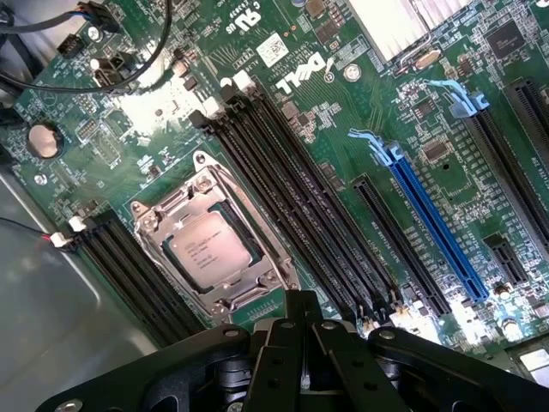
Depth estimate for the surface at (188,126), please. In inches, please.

7.6 in

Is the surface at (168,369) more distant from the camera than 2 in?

Yes

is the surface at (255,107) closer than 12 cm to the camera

No

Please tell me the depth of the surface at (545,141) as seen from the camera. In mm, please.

157 mm

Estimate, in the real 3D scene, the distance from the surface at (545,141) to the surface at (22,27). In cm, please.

24.3 cm

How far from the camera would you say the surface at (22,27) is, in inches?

5.8 in

